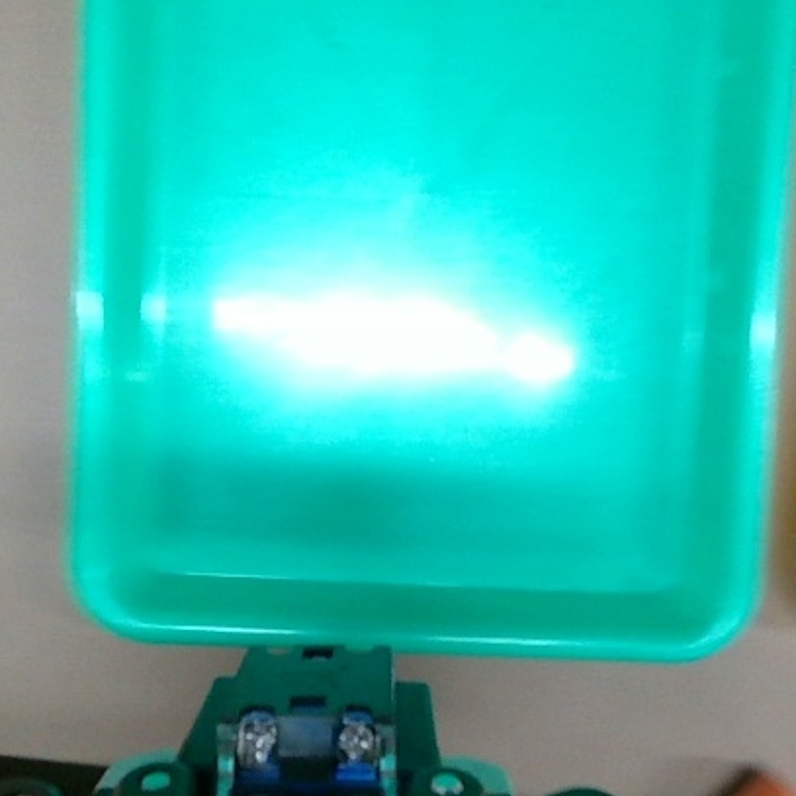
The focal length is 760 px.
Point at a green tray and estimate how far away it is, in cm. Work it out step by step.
Pixel: (433, 243)
Edge pixels: (75, 298), (774, 322)
Span in the image = √((774 - 75)² + (322 - 298)²) = 699 px
Actual span ≈ 25.1 cm
Depth = focal length × actual span / span in the image = 760 × 25.1 / 699 = 27.3 cm
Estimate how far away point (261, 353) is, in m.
0.293
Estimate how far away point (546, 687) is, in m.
0.305
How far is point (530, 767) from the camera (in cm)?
30.7
